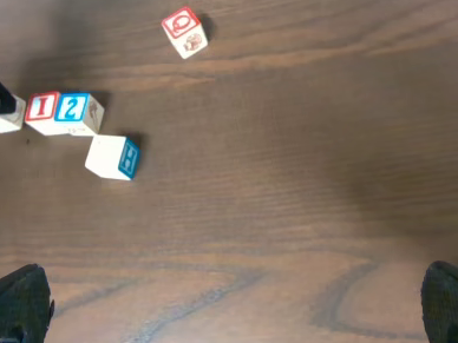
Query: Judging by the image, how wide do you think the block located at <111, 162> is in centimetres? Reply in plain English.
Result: Looks like 4.0 cm.
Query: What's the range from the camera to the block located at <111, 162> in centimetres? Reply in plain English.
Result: I'd estimate 31.7 cm.
